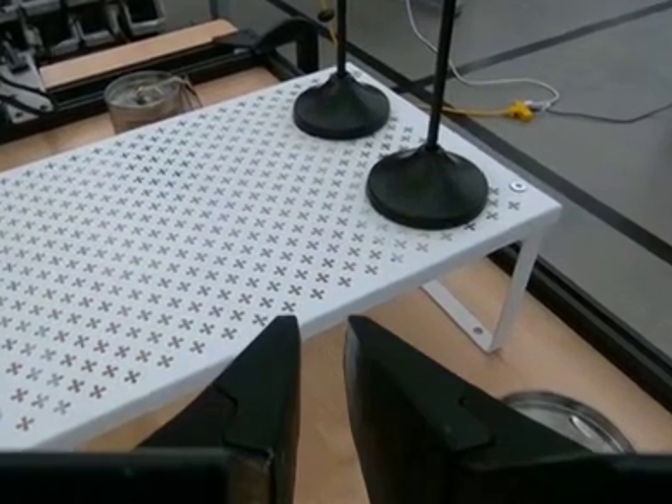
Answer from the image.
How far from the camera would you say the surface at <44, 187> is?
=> 341 mm.
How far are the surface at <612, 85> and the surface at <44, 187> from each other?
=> 2511 mm.
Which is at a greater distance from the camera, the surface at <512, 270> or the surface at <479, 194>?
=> The surface at <512, 270>.
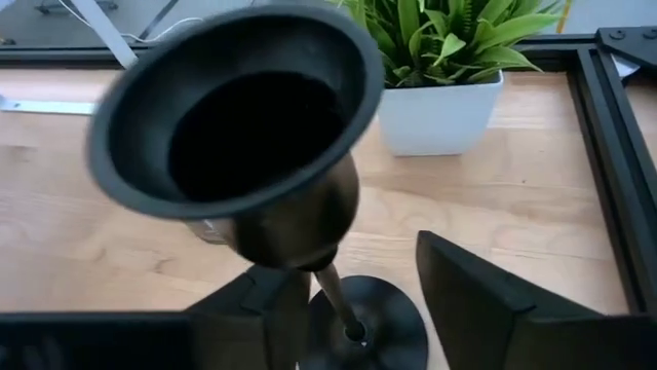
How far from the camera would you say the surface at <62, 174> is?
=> 290 mm.
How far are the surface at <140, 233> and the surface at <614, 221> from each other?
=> 304 mm.
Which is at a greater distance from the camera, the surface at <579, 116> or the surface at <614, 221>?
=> The surface at <579, 116>.
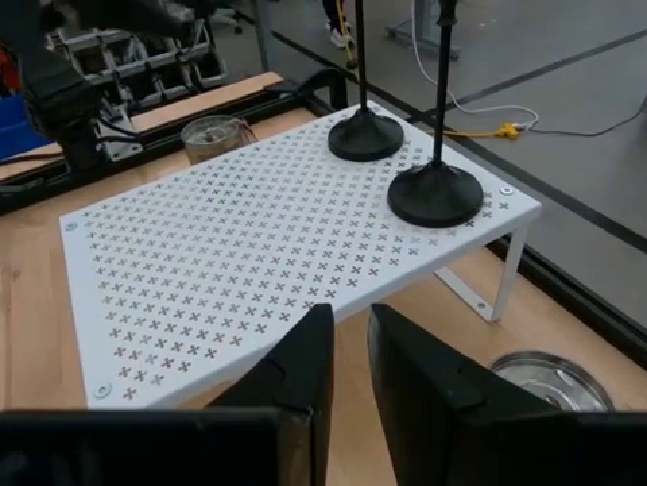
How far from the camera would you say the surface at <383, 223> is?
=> 317 mm.
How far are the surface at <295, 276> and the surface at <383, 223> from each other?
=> 77 mm.
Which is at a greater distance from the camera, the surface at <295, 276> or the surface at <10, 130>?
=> The surface at <10, 130>.
